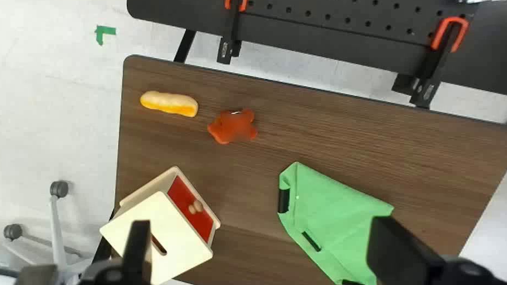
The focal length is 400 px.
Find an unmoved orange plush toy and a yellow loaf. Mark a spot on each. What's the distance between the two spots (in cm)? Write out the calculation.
Unmoved orange plush toy: pixel (231, 127), depth ≈ 62.9 cm
Yellow loaf: pixel (170, 103), depth ≈ 68.1 cm
Offset across the image ≈ 11.0 cm
Depth offset = 68.1 − 62.9 = 5.2 cm
Distance = √(offset across the image² + depth offset²) = √(11.0² + 5.2²) = 12.2 cm
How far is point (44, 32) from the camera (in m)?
1.480
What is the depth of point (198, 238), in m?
0.699
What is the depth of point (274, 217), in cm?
75.1
